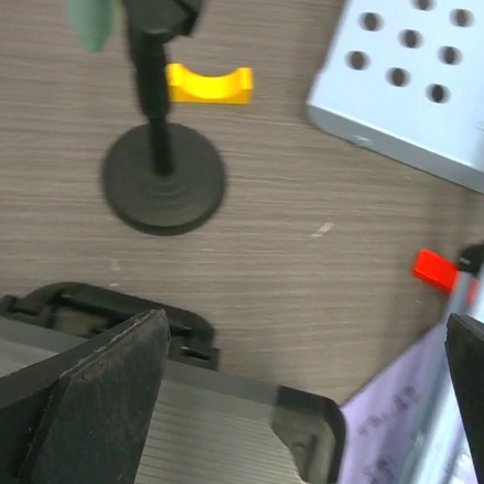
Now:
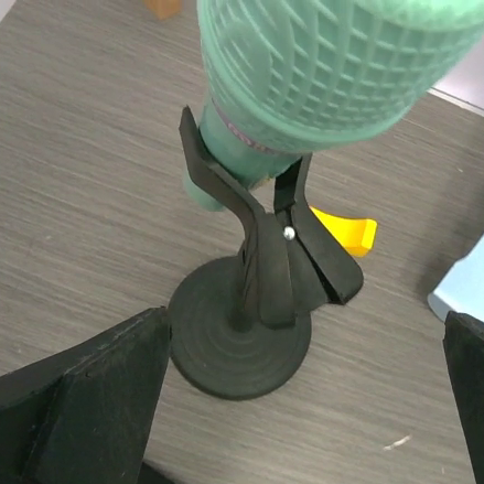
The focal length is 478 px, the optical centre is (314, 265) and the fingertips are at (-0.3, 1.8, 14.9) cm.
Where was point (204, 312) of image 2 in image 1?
[132, 169]
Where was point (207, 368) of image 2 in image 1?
[148, 210]
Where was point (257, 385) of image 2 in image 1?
[194, 212]
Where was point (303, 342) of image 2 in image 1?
[221, 174]
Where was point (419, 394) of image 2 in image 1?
[328, 190]
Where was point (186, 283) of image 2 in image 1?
[110, 154]
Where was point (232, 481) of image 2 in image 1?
[200, 291]
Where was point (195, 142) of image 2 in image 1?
out of view
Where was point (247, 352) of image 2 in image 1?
[177, 188]
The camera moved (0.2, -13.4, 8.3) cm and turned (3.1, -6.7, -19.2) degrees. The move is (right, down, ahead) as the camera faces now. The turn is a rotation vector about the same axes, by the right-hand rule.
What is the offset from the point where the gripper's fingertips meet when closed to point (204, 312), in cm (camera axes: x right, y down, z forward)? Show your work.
Same point in image 1: (132, 169)
Lens distortion: small
Corrected for the turn = (132, 169) rotated by (-3.1, 6.7, 19.2) degrees = (229, 155)
Disparity in y = 155 - 312 = -157 px
Pixels from centre = 155 - 265 = -110 px
Depth = (focal length · move down - pixels from centre · move ahead) / disparity = (478 · (-13.4) - (-110) · 8.3) / (-157) = (-6405.2 - (-913)) / (-157) = -5492.2 / (-157) = 35.0 cm
Right of the camera = (x - centre x) · depth / focal length = (204 - 314) · 35.0 / 478 = -8.1 cm
Down from the camera = (y - centre y) · depth / focal length = (312 - 265) · 35.0 / 478 = 3.4 cm
Offset = (right, down, depth) - fingertips = (-8.1, 3.4, 35.0) - (-0.3, 1.8, 14.9) = (-7.8, 1.6, 20.1) cm
Between the fingers? no
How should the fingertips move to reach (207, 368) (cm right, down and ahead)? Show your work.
Same point in image 1: (148, 210)
Lens distortion: small
Corrected for the turn = (148, 210) rotated by (-3.1, 6.7, 19.2) degrees = (230, 196)
Disparity in y = 196 - 368 = -172 px
Pixels from centre = 196 - 265 = -69 px
Depth = (focal length · move down - pixels from centre · move ahead) / disparity = (478 · (-13.4) - (-69) · 8.3) / (-172) = (-6405.2 - (-572.7)) / (-172) = -5832.5 / (-172) = 33.9 cm
Right of the camera = (x - centre x) · depth / focal length = (207 - 314) · 33.9 / 478 = -7.6 cm
Down from the camera = (y - centre y) · depth / focal length = (368 - 265) · 33.9 / 478 = 7.3 cm
Offset = (right, down, depth) - fingertips = (-7.6, 7.3, 33.9) - (-0.3, 1.8, 14.9) = (-7.3, 5.5, 19.0) cm
Between the fingers? no
